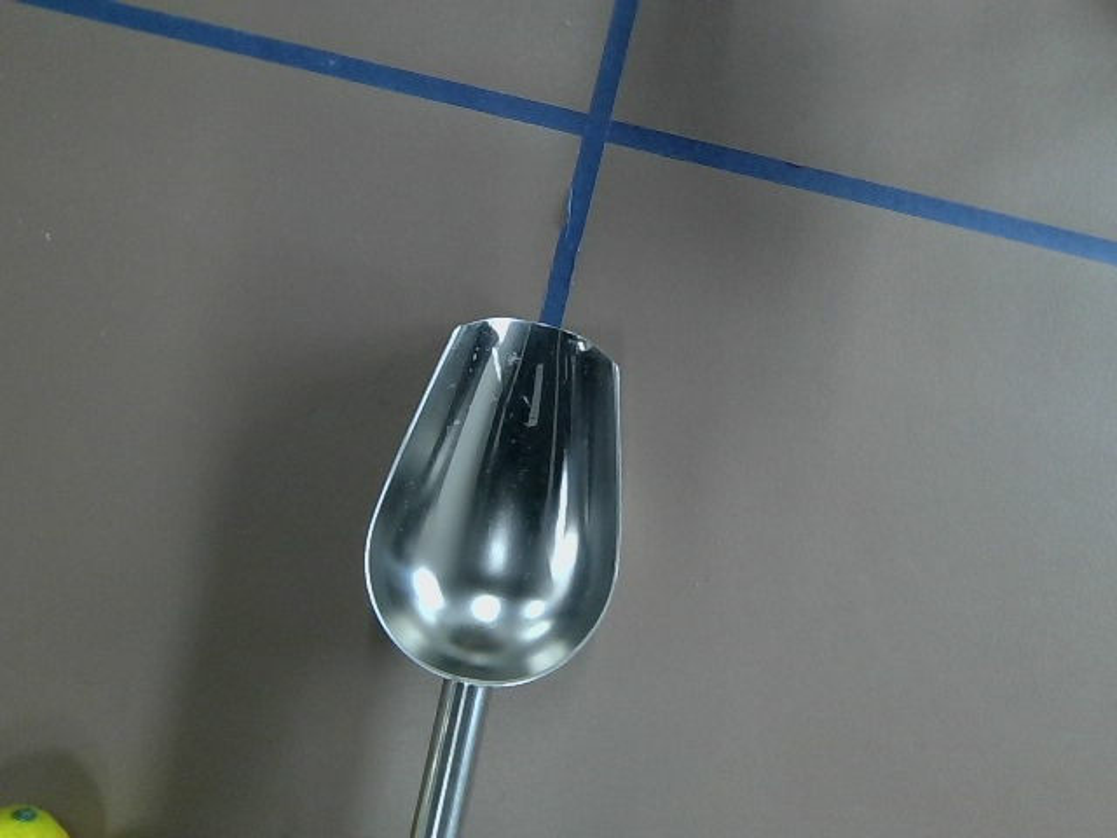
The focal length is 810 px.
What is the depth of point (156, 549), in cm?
34.7
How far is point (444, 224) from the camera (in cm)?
35.1
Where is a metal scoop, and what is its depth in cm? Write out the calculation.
Pixel: (494, 533)
Edge pixels: (367, 578), (613, 578)
Span in the image = 613 − 367 = 246 px
True span ≈ 9.7 cm
Distance = focal length × true span ÷ span in the image = 810 × 9.7 ÷ 246 = 31.9 cm
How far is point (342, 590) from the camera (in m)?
0.349
